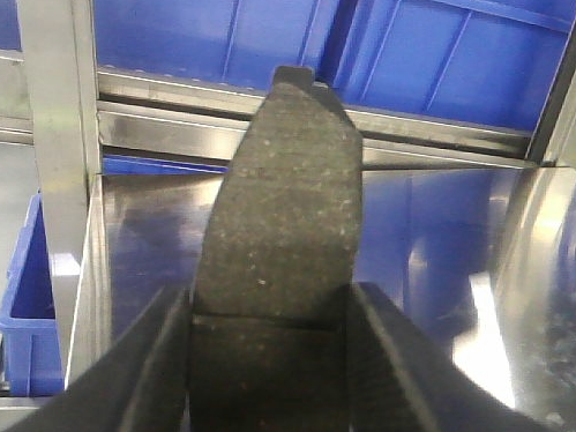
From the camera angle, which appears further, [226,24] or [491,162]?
[491,162]

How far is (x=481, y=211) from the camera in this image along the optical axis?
65.7cm

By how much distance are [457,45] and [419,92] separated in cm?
7.7

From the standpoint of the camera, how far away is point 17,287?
0.85 metres

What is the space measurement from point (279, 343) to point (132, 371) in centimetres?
4.3

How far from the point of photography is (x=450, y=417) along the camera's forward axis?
0.240ft

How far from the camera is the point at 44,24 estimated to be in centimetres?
52.4

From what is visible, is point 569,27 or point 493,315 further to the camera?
point 569,27

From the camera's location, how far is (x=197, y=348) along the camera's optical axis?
0.12 m

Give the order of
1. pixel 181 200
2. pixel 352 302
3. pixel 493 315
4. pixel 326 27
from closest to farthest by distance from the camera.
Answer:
pixel 352 302 → pixel 493 315 → pixel 181 200 → pixel 326 27

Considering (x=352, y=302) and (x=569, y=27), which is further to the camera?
(x=569, y=27)

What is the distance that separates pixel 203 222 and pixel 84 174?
15.8 centimetres

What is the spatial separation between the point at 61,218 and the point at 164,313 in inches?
23.16

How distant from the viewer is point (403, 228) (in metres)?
0.61

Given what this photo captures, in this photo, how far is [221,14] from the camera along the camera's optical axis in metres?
0.69

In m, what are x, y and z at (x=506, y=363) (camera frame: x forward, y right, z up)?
(0.458, 0.168, -0.113)

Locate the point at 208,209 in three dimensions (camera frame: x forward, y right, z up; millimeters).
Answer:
(585, -82, 7)

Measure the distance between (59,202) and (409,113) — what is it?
1.479 feet

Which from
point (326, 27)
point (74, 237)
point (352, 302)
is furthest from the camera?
point (326, 27)

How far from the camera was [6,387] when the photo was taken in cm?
91.0

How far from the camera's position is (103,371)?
0.08 m

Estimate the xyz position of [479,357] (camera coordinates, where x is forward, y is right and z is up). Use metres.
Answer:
(0.459, 0.148, -0.109)

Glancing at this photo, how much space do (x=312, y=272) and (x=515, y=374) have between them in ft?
1.26
